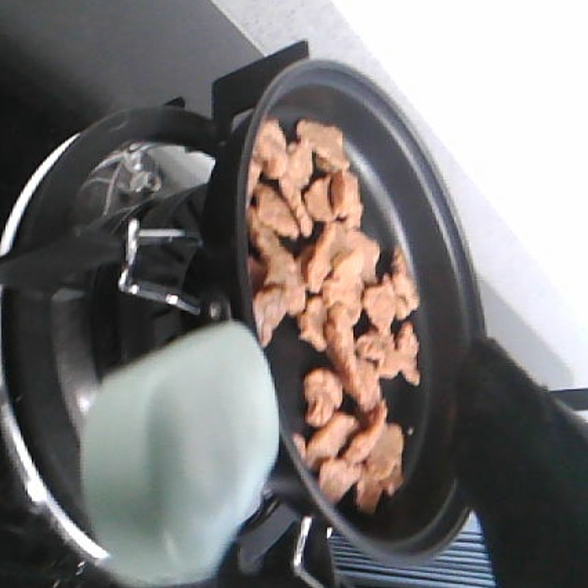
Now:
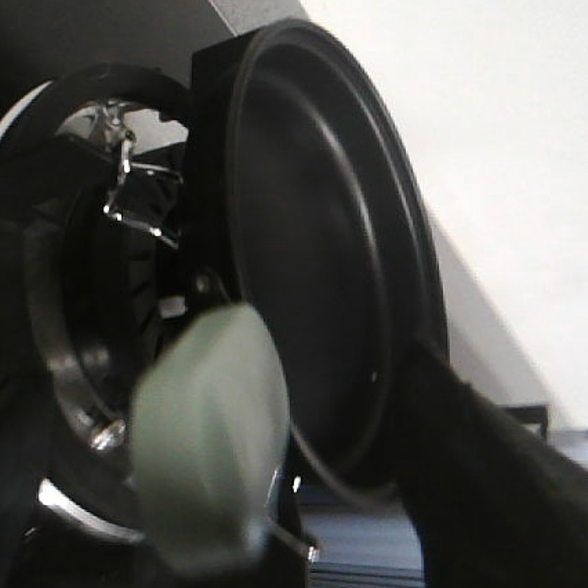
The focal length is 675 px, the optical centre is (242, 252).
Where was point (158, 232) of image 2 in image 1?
[175, 300]
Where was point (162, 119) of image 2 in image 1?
[187, 150]
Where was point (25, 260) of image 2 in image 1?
[54, 325]
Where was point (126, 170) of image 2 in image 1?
[134, 250]
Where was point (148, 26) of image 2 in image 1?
[172, 57]
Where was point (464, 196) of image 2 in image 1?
[520, 178]
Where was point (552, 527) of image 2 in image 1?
on the gripper
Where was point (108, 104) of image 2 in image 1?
[130, 150]
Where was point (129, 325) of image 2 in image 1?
hidden
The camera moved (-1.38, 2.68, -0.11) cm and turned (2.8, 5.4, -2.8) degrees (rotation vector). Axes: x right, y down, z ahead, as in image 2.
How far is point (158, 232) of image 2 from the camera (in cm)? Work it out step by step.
In image 1: (175, 300)
Lens distortion: small
With the camera's turn undone = (175, 300) rotated by (-2.8, -5.4, 2.8) degrees = (106, 329)
Parallax in y = 329 - 232 = 97 px
Pixels from centre = 329 - 252 = 77 px
Depth = (focal length * move down - pixels from centre * move ahead) / parallax = (675 * 2.68 - 77 * (-0.11)) / 97 = (1809 - (-8.47)) / 97 = 1817.47 / 97 = 18.7 cm
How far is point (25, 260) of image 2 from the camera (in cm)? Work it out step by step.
In image 1: (54, 325)
Lens distortion: small
With the camera's turn undone = (54, 325) rotated by (-2.8, -5.4, 2.8) degrees = (-22, 350)
Parallax in y = 350 - 260 = 90 px
Pixels from centre = 350 - 252 = 98 px
Depth = (focal length * move down - pixels from centre * move ahead) / parallax = (675 * 2.68 - 98 * (-0.11)) / 90 = (1809 - (-10.78)) / 90 = 1819.78 / 90 = 20.2 cm
